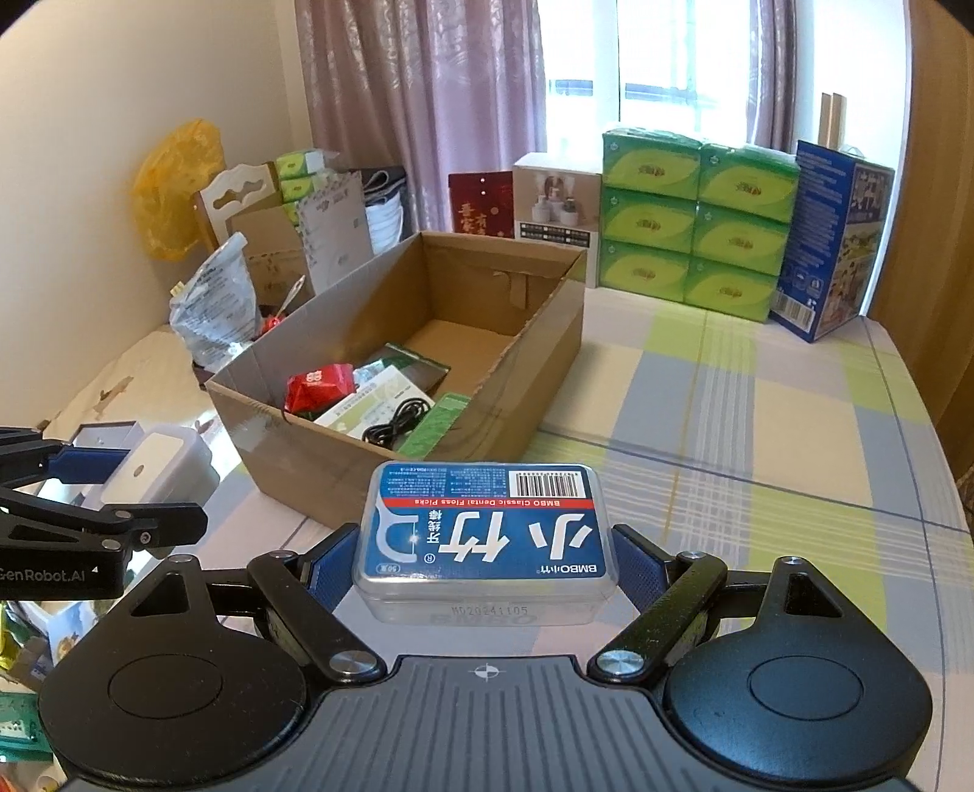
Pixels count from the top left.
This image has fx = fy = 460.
### Report the depth value at the blue label at x=441, y=521.
130 mm, roughly.

### What's the distance to the cardboard box at x=844, y=194 from the camera position?
I'd estimate 380 mm.

### I need the length of the blue label at x=441, y=521.
Best guess, 67 mm.

